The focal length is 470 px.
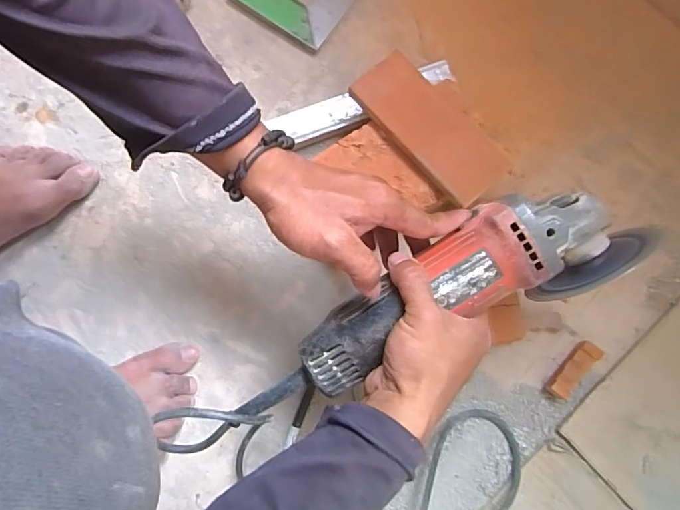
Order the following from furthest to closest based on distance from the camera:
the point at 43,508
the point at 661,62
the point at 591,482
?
1. the point at 661,62
2. the point at 591,482
3. the point at 43,508

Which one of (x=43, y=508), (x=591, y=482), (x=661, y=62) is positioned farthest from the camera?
(x=661, y=62)

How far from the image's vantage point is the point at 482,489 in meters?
0.445

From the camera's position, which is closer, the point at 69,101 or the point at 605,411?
the point at 605,411

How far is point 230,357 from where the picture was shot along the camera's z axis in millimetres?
472

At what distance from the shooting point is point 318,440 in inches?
11.92

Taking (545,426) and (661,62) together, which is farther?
(661,62)

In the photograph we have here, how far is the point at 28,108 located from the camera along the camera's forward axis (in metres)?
0.520

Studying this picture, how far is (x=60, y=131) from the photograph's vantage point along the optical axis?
0.518m

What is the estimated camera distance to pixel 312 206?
28.9 centimetres

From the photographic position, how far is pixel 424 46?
0.535 metres

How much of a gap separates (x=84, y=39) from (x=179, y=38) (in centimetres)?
4.7

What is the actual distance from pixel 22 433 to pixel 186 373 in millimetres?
369

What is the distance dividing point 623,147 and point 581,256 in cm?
24.7

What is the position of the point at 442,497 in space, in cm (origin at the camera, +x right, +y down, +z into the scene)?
(9.8, 23.2, 44.9)

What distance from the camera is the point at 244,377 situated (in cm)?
46.9

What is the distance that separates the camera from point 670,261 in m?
0.484

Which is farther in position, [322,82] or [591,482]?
[322,82]

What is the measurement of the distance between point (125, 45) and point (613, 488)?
53.1 centimetres

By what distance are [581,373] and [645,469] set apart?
0.108 meters

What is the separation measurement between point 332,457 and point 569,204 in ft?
0.770

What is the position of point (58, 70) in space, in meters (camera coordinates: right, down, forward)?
(-0.156, -0.102, 0.259)

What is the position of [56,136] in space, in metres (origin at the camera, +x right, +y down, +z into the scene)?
(-0.313, -0.131, 0.517)
